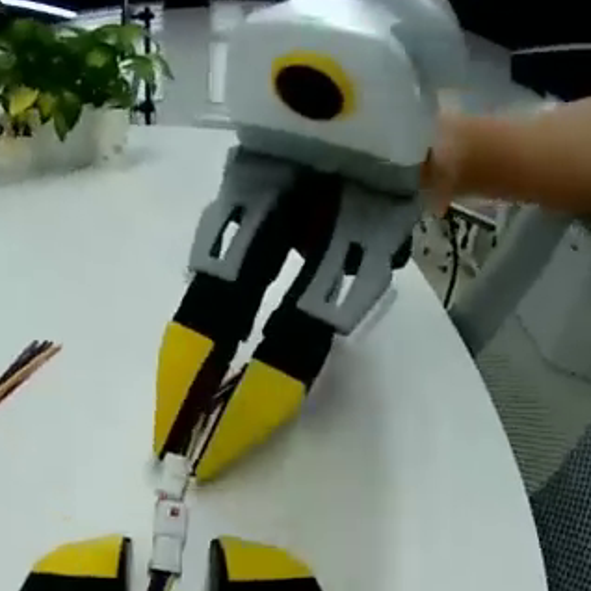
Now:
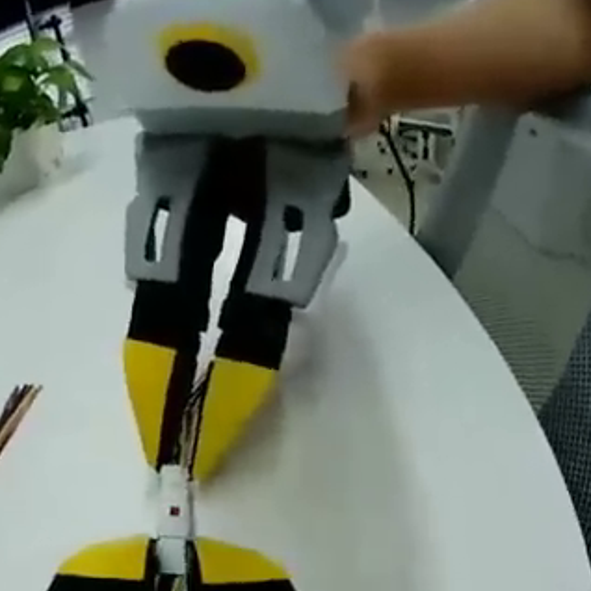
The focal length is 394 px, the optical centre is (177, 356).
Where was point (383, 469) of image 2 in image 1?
[378, 510]
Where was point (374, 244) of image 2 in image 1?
[412, 306]
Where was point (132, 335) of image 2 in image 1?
[178, 319]
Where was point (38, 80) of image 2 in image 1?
[121, 64]
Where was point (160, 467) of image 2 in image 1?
[164, 454]
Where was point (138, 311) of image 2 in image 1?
[188, 300]
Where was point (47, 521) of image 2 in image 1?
[36, 478]
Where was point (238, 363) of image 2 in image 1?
[274, 370]
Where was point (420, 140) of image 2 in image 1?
[463, 229]
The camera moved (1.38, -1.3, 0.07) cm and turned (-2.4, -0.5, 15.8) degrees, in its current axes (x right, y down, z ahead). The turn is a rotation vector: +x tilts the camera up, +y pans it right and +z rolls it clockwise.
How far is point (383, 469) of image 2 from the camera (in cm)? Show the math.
In image 1: (378, 510)
Lens distortion: too large to triangulate
Depth by eye ≈ 13.8 cm
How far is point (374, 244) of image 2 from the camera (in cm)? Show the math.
In image 1: (412, 306)
Lens distortion: too large to triangulate
Depth by eye ≈ 27.4 cm
